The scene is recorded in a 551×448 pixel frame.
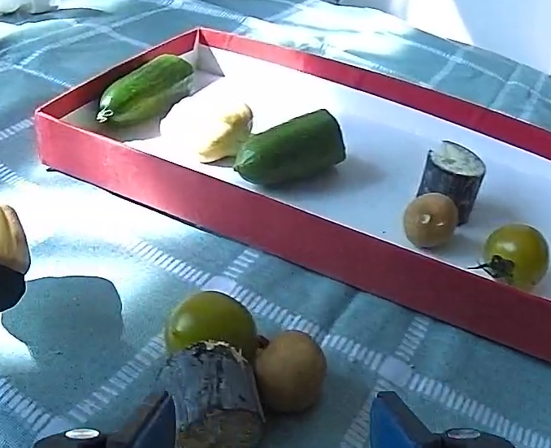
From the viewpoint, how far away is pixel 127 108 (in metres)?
0.36

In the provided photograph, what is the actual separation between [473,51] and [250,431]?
0.55 m

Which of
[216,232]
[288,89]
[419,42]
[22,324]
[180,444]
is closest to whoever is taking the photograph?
[180,444]

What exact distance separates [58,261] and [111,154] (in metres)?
0.06

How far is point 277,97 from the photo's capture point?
436 mm

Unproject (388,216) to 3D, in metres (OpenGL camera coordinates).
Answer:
(0.063, 0.004, -0.337)

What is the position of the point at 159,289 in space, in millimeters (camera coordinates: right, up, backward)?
(-53, -29, -273)

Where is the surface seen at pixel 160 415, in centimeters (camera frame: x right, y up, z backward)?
(-2.2, -3.6, -11.1)

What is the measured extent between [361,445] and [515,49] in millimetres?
689

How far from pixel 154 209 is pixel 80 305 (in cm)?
7.7

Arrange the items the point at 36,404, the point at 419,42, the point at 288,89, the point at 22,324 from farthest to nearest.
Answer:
the point at 419,42, the point at 288,89, the point at 22,324, the point at 36,404

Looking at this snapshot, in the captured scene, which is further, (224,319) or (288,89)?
(288,89)

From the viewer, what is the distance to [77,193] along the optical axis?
1.053 feet

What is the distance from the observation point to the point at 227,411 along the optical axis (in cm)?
18.7

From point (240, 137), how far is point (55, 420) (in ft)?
0.66

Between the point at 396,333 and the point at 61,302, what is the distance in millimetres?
150

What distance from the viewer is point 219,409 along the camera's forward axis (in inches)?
7.31

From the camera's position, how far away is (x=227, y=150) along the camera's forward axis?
35.1 centimetres

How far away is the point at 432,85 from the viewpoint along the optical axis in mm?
520

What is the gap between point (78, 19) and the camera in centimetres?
53.6

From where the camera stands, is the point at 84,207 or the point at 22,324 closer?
the point at 22,324

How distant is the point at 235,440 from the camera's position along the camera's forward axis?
0.640ft

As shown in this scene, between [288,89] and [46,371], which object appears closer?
[46,371]
